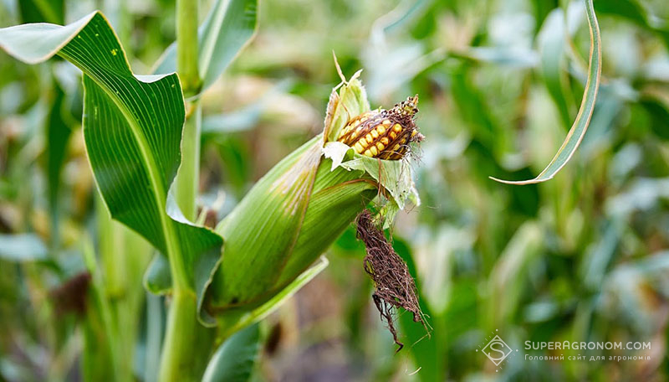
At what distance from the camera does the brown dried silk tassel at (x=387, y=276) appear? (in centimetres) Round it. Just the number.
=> 48
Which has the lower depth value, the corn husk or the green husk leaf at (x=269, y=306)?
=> corn husk
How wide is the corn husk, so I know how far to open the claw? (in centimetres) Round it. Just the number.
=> 6
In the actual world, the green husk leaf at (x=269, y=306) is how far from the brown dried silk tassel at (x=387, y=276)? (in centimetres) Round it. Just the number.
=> 13
